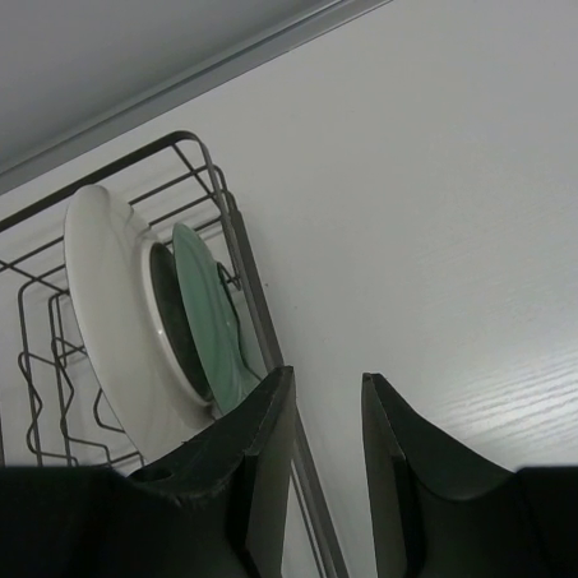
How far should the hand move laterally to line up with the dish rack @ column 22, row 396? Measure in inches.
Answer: Maybe 11.5 in left.
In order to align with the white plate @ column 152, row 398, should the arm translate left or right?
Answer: For the white plate @ column 152, row 398, it's left.
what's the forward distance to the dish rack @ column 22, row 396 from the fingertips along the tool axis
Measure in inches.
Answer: 6.8 in more.
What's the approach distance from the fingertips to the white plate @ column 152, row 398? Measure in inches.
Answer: Approx. 2.4 in.
